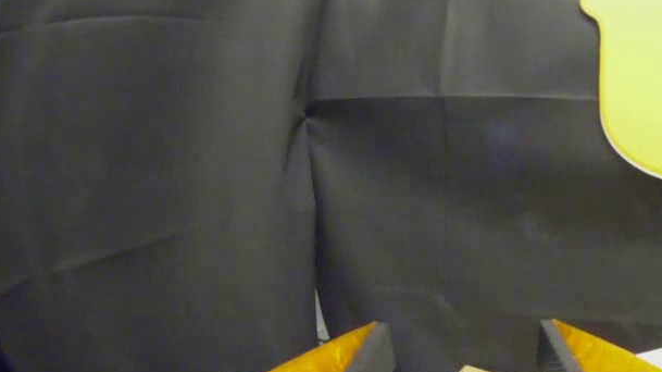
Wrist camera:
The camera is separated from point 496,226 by 0.485m.
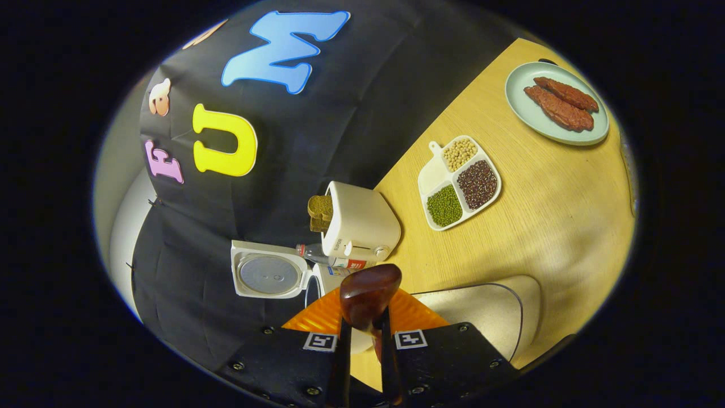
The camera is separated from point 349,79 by 0.373m.
